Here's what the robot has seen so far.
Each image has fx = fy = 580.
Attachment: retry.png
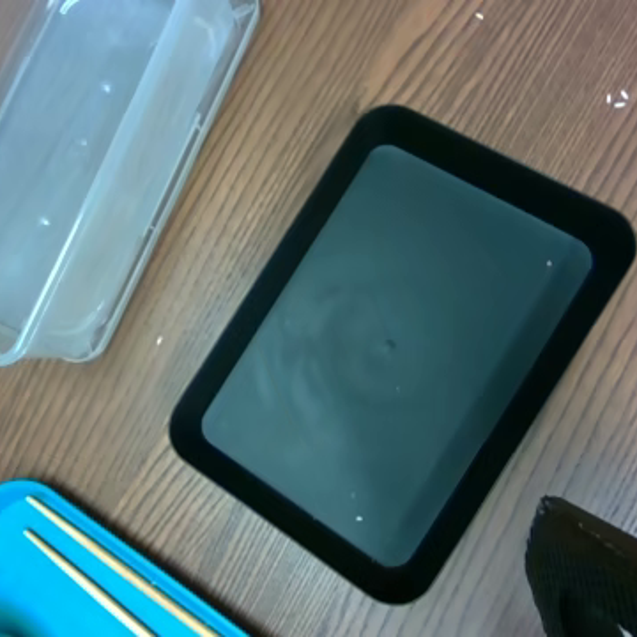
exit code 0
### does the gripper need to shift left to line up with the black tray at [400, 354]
no

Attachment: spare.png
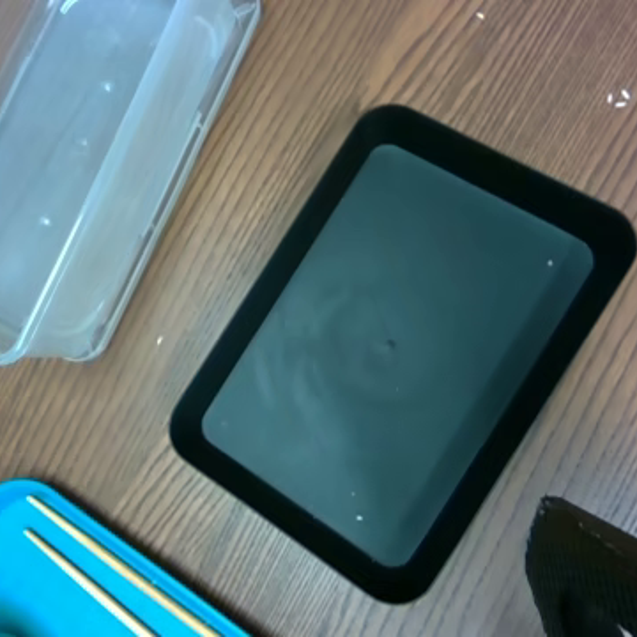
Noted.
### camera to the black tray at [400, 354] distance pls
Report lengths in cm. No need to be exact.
39

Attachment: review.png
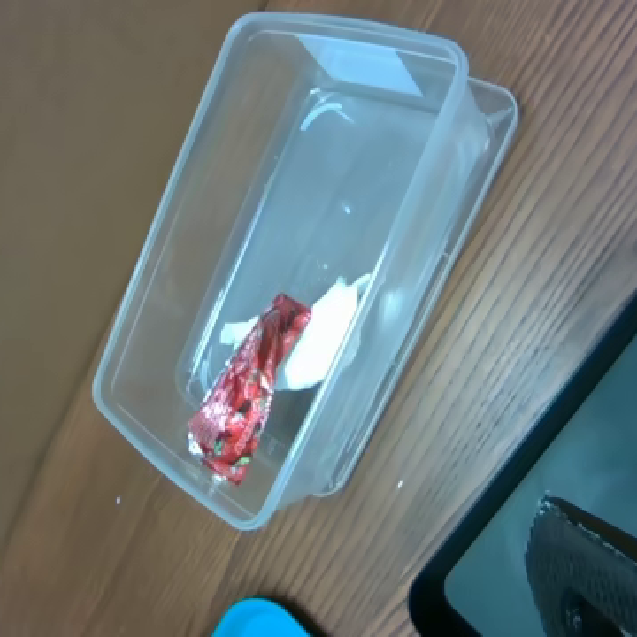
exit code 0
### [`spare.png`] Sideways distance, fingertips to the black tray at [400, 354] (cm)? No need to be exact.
right 10

